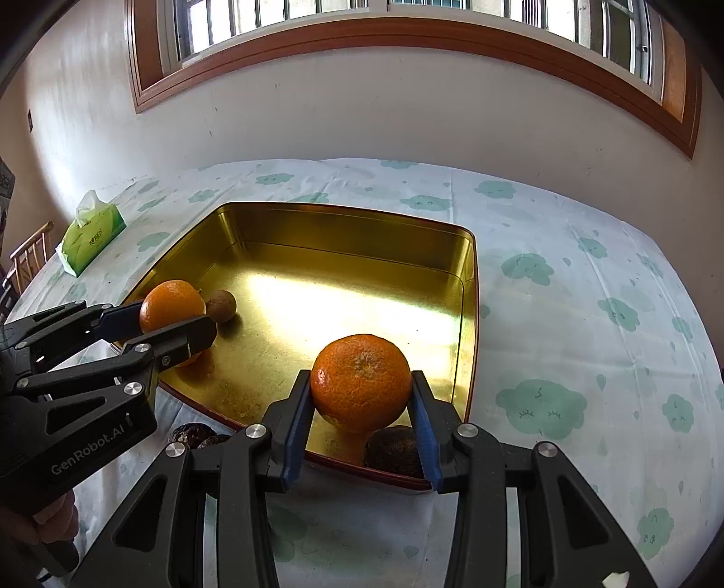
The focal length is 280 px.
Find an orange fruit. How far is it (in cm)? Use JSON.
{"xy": [360, 384], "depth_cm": 9.7}
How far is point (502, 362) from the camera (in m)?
0.172
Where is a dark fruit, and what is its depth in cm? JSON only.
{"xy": [189, 433], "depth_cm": 12.1}
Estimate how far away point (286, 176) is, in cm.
39.7
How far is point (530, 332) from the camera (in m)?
0.187
